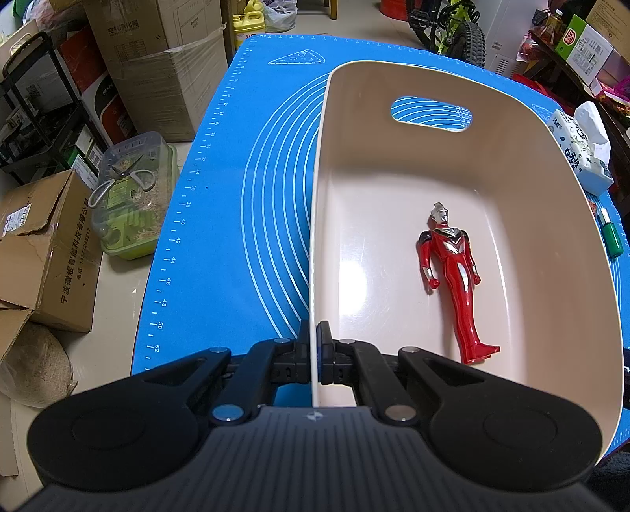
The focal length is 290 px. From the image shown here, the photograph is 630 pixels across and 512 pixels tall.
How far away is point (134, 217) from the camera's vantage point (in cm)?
64.5

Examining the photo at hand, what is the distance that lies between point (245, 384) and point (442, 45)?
973mm

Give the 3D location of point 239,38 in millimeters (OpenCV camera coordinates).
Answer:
(-339, -971, 1009)

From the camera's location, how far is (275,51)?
392 millimetres

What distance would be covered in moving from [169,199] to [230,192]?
47.7 cm

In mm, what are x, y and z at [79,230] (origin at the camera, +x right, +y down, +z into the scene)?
(-624, -72, 588)

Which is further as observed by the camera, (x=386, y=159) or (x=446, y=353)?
(x=386, y=159)

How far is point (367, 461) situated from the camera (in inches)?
1.69

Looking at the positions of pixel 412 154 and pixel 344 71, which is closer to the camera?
pixel 344 71

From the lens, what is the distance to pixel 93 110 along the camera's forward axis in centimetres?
62.5

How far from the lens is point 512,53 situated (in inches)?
36.55

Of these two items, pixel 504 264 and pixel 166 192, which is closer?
pixel 504 264

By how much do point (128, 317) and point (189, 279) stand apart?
57.2 centimetres

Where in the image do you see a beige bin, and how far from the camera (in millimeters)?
[512, 166], 233 millimeters

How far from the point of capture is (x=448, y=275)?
0.23 meters

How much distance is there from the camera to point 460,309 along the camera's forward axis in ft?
0.71

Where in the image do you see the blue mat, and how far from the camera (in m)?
(236, 197), 0.269 m

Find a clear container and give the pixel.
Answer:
[130, 197]

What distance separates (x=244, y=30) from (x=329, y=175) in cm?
120.8

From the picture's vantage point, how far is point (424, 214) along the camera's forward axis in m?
0.27
